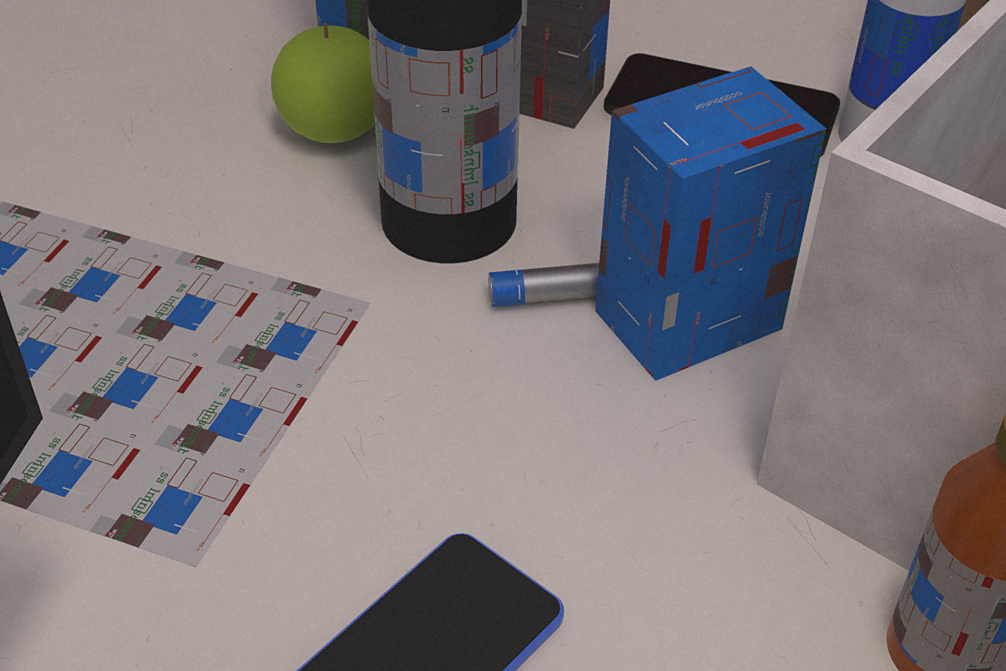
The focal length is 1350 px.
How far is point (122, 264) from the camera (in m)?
0.844
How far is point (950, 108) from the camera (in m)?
0.652
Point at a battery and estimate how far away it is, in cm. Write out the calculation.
Pixel: (543, 284)
Opposite edges: (489, 289), (597, 280)
Span in pixels = √((597 - 489)² + (289 - 280)²) = 108 px
Real span ≈ 6.5 cm
Distance from the camera = focal length · real span / span in pixels = 1350 · 6.5 / 108 = 81.2 cm
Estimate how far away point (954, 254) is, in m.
0.559
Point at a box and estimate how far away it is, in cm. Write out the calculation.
Pixel: (704, 218)
Opposite edges: (698, 363), (722, 75)
Span in pixels = √((722 - 698)² + (363 - 75)²) = 289 px
Real span ≈ 16.5 cm
Distance from the camera = focal length · real span / span in pixels = 1350 · 16.5 / 289 = 77.1 cm
